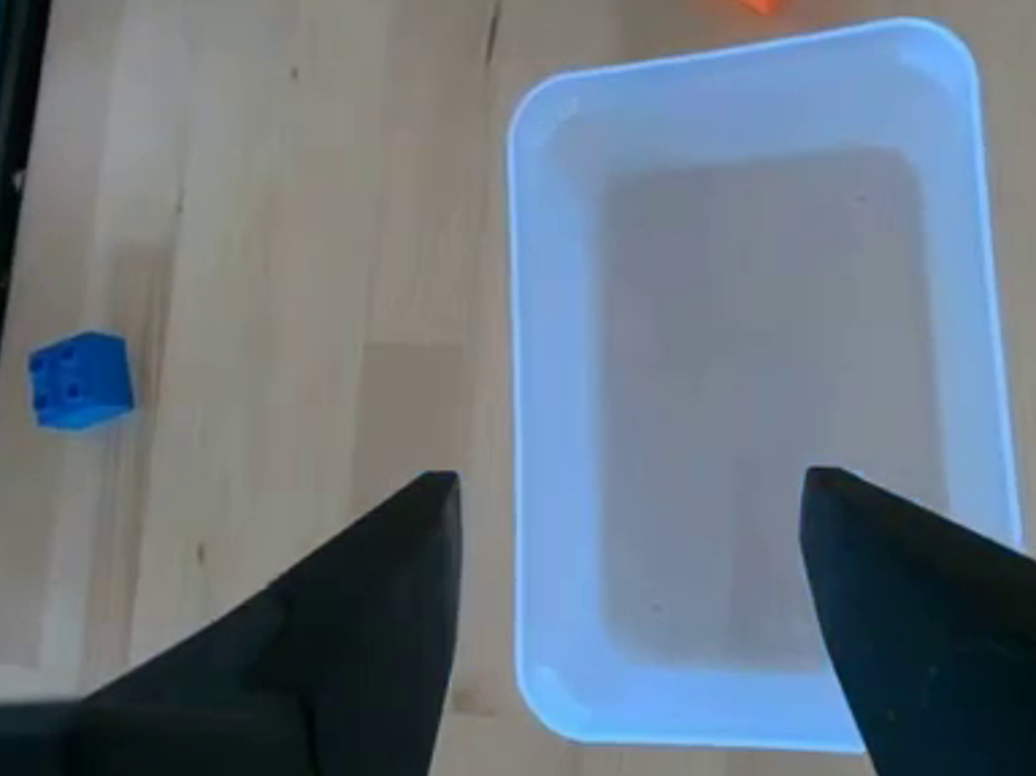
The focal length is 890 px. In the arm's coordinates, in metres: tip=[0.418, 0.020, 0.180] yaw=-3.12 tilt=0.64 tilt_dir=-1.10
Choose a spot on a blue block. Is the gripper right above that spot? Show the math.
Blue block: pixel (82, 377)
Spot straight below the gripper: (775, 547)
Gap right in the image: about -0.265 m
Gap up in the image: about 0.067 m
Image right, in the arm's axes = (cos(yaw), sin(yaw)) = (cos(-3.12), sin(-3.12)) = (-1.000, -0.022)
Image up, in the arm's axes = (-sin(yaw), cos(yaw)) = (0.022, -1.000)
Move = gap right * image right + gap up * image up = -0.265 * (-1.000, -0.022) + 0.067 * (0.022, -1.000) = (0.266, -0.061) m
Target = tip + move = (0.418, 0.020) + (0.266, -0.061) = (0.684, -0.041) m
Length of the move = sqrt(0.266^2 + (-0.061)^2) = 0.273 m
Lined up (within 0.02 m)? 0.273 >= 0.02, so no
